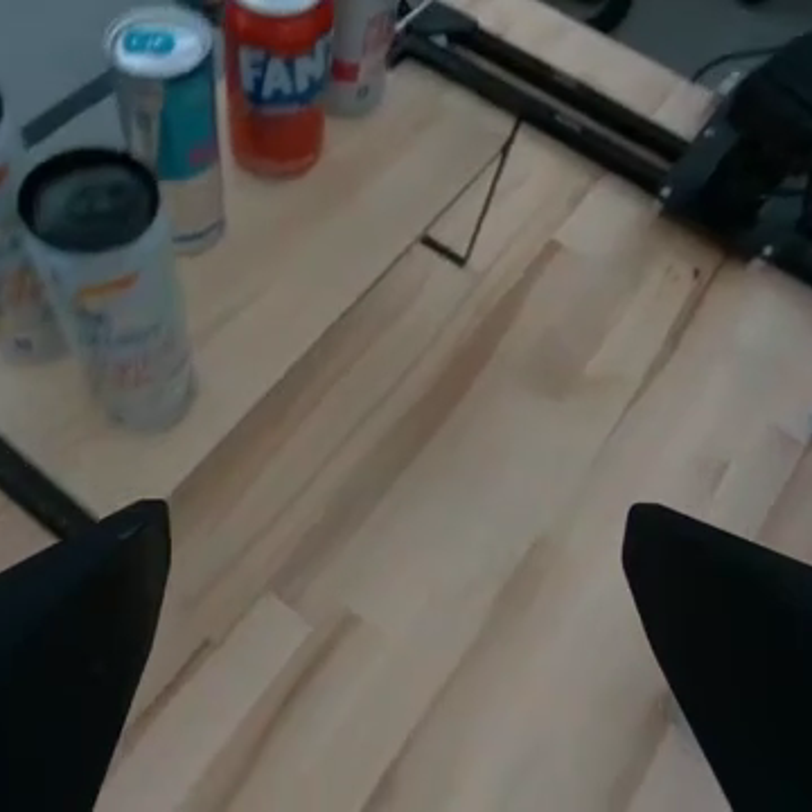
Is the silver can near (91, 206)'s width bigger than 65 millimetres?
no
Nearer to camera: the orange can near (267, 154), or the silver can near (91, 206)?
the silver can
